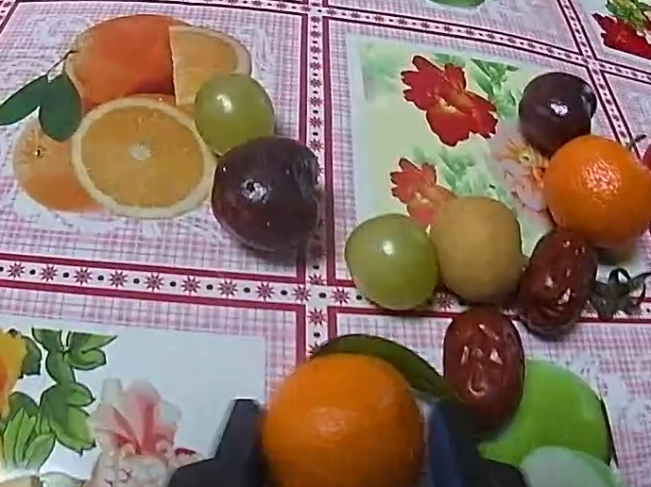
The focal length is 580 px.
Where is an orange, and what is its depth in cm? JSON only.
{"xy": [339, 432], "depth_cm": 10.3}
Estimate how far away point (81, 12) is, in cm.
18.7
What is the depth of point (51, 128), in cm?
15.9
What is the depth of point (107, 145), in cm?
16.0
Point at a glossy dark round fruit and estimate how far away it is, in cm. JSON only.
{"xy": [266, 194], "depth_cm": 13.8}
